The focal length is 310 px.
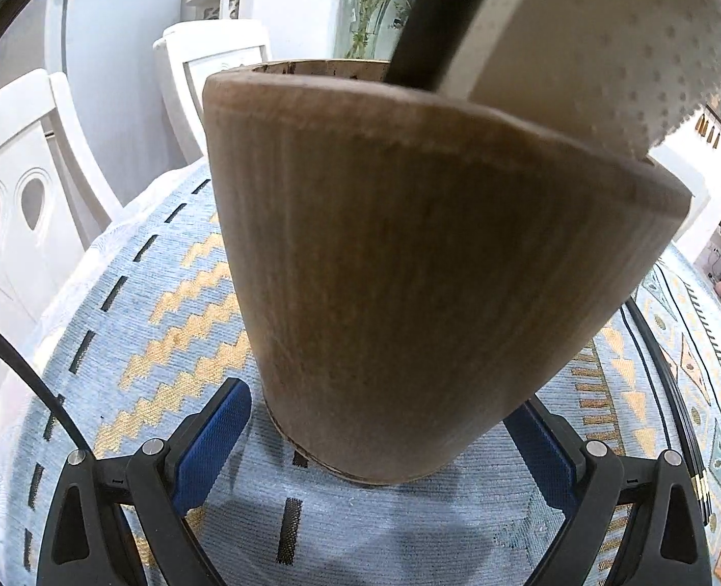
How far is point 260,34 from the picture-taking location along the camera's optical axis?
486 millimetres

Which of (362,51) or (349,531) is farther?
(362,51)

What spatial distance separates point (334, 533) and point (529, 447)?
3.05 inches

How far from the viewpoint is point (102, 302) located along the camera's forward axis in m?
0.144

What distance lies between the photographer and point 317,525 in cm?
9.5

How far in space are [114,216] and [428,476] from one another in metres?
0.441

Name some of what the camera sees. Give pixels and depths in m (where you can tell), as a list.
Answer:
- wooden holder [402, 279]
- patterned cloth [172, 310]: 0.151 m
- white perforated utensil [595, 45]

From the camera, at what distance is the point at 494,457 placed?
120 millimetres

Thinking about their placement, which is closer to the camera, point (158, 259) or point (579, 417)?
point (579, 417)

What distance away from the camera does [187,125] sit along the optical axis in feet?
1.125

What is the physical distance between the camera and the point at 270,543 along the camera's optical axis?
0.283ft

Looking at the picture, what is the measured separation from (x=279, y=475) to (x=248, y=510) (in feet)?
0.067

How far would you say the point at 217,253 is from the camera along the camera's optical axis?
7.26 inches

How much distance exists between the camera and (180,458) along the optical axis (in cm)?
6.2

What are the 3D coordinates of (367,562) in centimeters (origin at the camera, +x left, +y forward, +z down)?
(-0.2, 8.6, 10.1)

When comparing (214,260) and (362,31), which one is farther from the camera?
(362,31)

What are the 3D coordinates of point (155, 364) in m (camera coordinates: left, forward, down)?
(0.101, 0.129, 0.035)

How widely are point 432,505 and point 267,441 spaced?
0.073m
